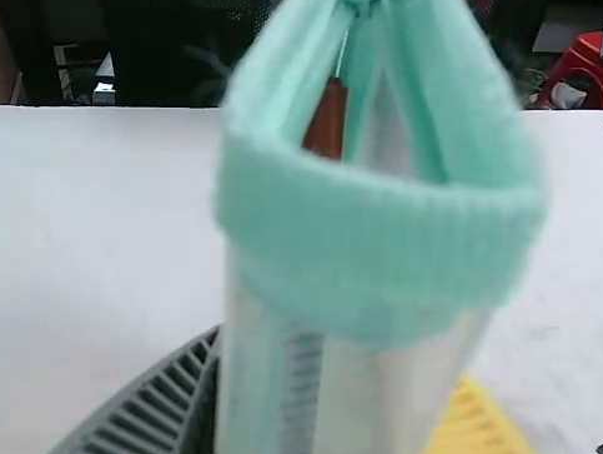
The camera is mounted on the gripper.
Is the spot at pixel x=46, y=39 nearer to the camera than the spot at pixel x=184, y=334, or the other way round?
Of the spot at pixel x=184, y=334 and the spot at pixel x=46, y=39, nearest the camera position is the spot at pixel x=184, y=334.

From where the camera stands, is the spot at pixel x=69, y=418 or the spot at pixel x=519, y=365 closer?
Weighing the spot at pixel x=69, y=418 against the spot at pixel x=519, y=365 for camera distance, the nearer is the spot at pixel x=69, y=418.

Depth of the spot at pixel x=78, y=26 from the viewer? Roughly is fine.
The camera sees the spot at pixel x=78, y=26 at a depth of 1597 millimetres.

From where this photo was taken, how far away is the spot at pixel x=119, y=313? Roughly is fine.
The distance from the camera to the spot at pixel x=119, y=313 is 310 millimetres.

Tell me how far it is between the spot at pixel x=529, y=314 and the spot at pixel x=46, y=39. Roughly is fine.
The distance of the spot at pixel x=529, y=314 from the spot at pixel x=46, y=39 is about 1588 millimetres.

